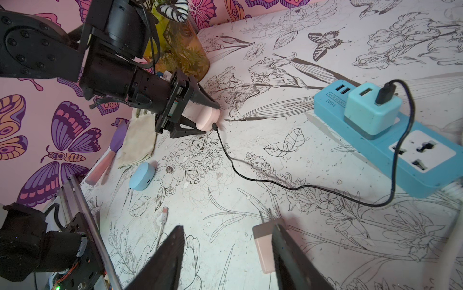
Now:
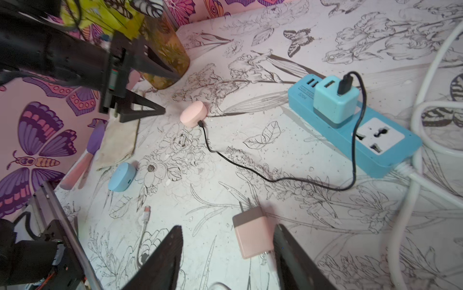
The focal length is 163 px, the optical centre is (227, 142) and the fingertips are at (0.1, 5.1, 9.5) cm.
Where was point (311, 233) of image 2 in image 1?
[338, 253]
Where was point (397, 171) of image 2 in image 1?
[444, 192]
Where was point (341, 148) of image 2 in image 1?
[374, 162]
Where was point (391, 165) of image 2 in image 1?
[439, 185]
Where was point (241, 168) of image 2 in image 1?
[261, 176]
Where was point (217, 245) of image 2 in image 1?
[235, 254]
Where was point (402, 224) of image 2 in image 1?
[451, 254]
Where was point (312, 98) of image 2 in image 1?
[343, 107]
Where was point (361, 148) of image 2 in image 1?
[401, 164]
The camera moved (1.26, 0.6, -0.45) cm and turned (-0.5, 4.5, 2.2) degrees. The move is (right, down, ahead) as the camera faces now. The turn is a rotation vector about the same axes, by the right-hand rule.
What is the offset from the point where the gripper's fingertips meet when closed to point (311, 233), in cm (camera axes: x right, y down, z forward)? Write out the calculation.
In image 1: (338, 253)
Lens distortion: small, but non-square pixels can throw off triangulation
Depth by eye ≈ 18.9 cm
Right of the camera ≈ 9.8 cm
Down from the camera ≈ 9.9 cm
Offset = (right, down, depth) − fingertips = (9.8, 9.9, 18.9) − (0.1, 5.1, 9.5) = (9.7, 4.8, 9.4) cm
Is that point where the fingertips would close? no
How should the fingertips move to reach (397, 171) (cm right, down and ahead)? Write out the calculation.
In image 1: (444, 192)
Lens distortion: small
With the camera's turn undone = (444, 192) rotated by (0.5, -4.5, -2.2) degrees = (413, 179)
Shift in x = 413 − 397 = 16 px
Pixels from centre = 413 − 227 = 186 px
Depth = (focal length × move right − pixels from centre × move ahead) / shift = (163 × 1.26 − 186 × (-0.45)) / 16 = (205.38 − (-83.7)) / 16 = 289.08 / 16 = 18.1 cm
Right of the camera = (x − centre x) × depth / focal length = (397 − 227) × 18.1 / 163 = 18.9 cm
Down from the camera = (y − centre y) × depth / focal length = (171 − 142) × 18.1 / 163 = 3.2 cm
Offset = (right, down, depth) − fingertips = (18.9, 3.2, 18.1) − (0.1, 5.1, 9.5) = (18.8, -1.9, 8.6) cm
Is that point where the fingertips would close? no
